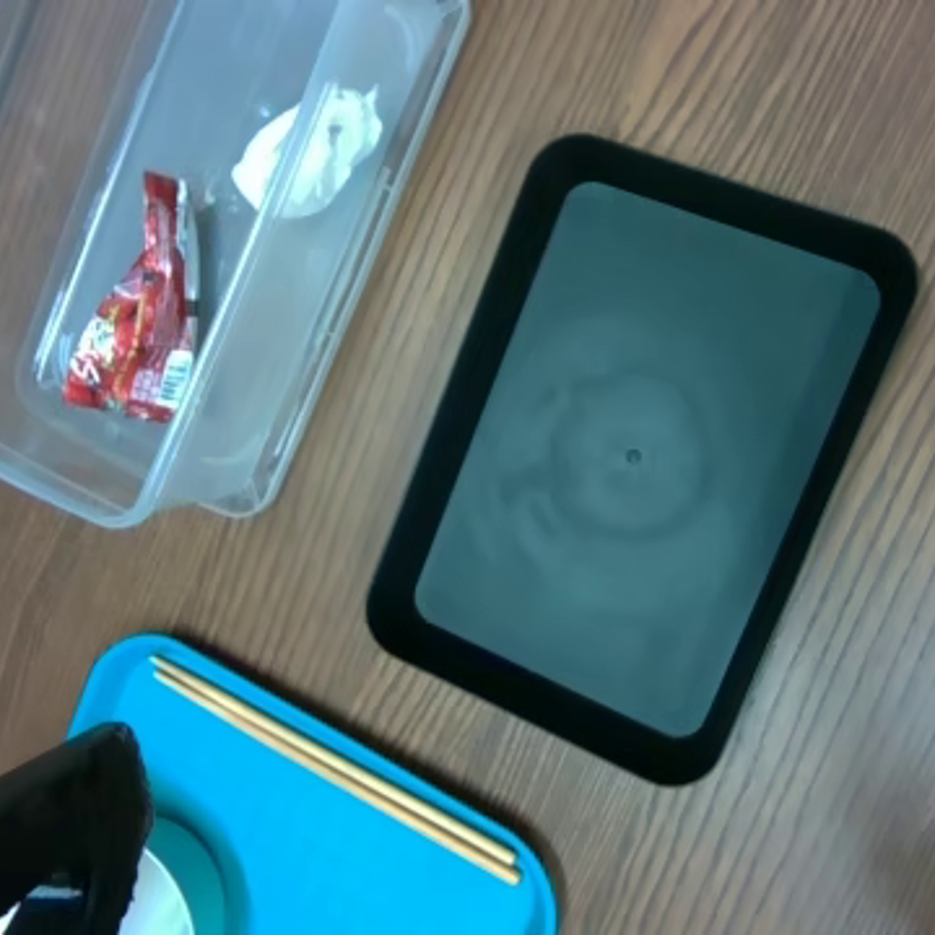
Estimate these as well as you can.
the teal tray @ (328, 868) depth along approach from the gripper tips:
26.1 centimeters
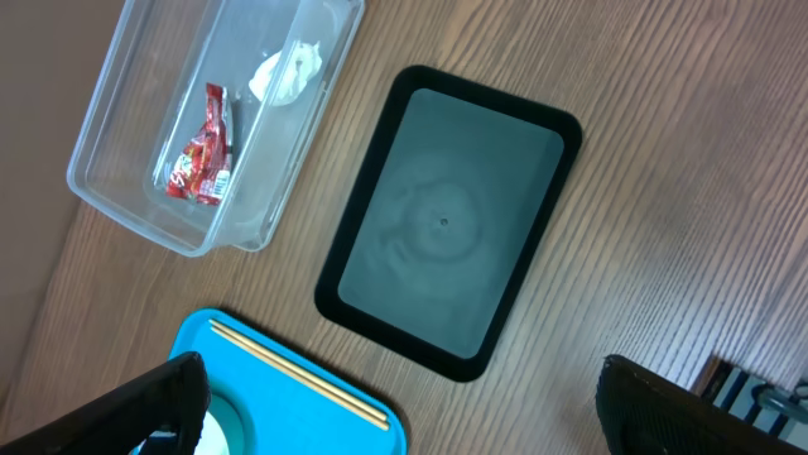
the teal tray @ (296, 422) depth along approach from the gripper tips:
26.1 centimeters
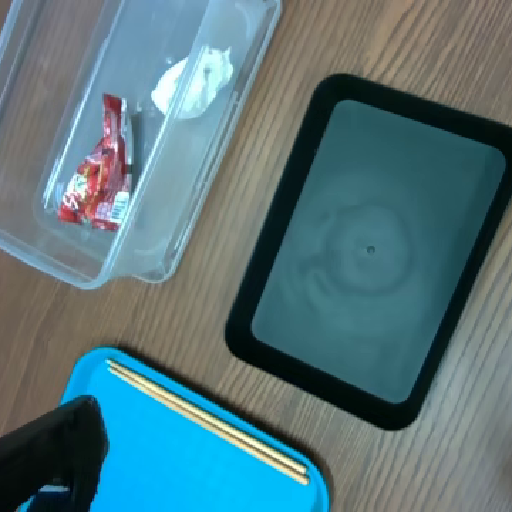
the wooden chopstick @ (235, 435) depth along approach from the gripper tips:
26.8 centimeters
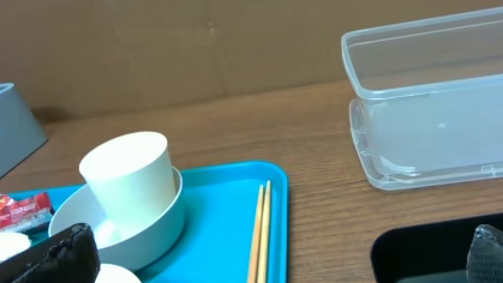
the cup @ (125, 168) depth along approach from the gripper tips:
21.4 centimeters
